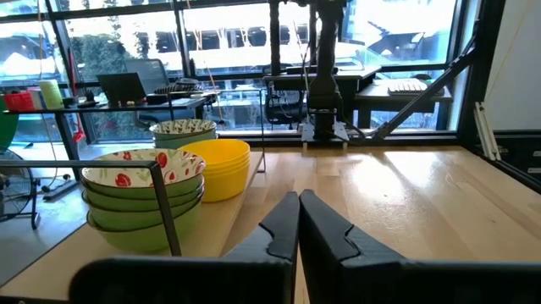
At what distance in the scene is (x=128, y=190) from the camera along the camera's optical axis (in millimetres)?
245

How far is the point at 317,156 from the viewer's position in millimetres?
687

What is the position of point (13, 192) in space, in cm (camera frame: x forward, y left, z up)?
(207.3, 194.6, -30.8)

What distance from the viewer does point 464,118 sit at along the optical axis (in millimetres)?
671

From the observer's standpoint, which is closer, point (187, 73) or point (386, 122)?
point (386, 122)

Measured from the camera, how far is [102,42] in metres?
3.148

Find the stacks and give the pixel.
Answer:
(143, 182)

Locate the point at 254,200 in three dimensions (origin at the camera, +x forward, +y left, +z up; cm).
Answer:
(49.5, 2.9, -8.7)

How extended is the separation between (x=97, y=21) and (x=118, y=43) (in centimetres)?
30.7

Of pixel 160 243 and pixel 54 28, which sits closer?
pixel 160 243

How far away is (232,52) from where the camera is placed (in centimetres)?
307.0

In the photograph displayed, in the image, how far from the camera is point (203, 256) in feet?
0.981

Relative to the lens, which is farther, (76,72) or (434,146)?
(76,72)

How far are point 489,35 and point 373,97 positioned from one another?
0.484 m

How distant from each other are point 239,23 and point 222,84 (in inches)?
26.84

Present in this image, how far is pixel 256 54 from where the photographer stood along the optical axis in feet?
9.996

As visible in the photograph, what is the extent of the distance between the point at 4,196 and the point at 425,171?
2.724 meters

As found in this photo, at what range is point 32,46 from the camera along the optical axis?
10.319 ft
